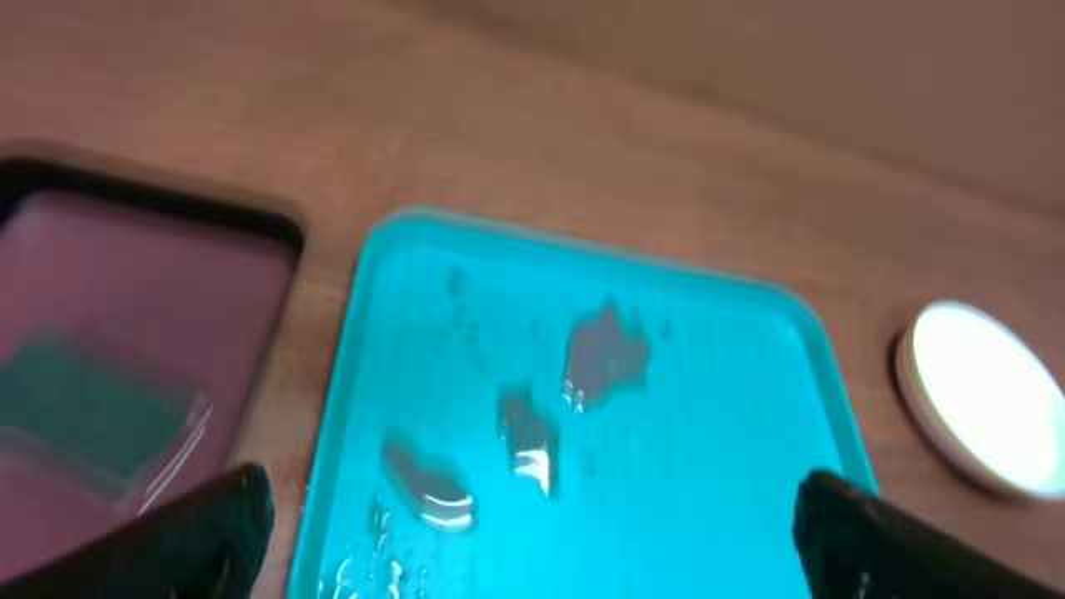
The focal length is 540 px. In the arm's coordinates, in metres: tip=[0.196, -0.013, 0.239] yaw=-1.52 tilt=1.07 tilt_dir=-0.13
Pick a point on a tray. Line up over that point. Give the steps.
Tray: at (689, 455)
Spot straight below the gripper: below the image
Gap right in the image: about 0.202 m
Gap up in the image: about 0.100 m
Image right, in the arm's axes = (cos(yaw), sin(yaw)) = (cos(-1.52), sin(-1.52)) = (0.051, -0.999)
Image up, in the arm's axes = (-sin(yaw), cos(yaw)) = (0.999, 0.051)
Move = gap right * image right + gap up * image up = 0.202 * (0.051, -0.999) + 0.100 * (0.999, 0.051) = (0.110, -0.197) m
New position = tip + move = (0.196, -0.013) + (0.110, -0.197) = (0.306, -0.210) m
Distance to move = sqrt(0.110^2 + (-0.197)^2) = 0.226 m
Lined up to begin with (within 0.02 m)? 0.226 >= 0.02, so no
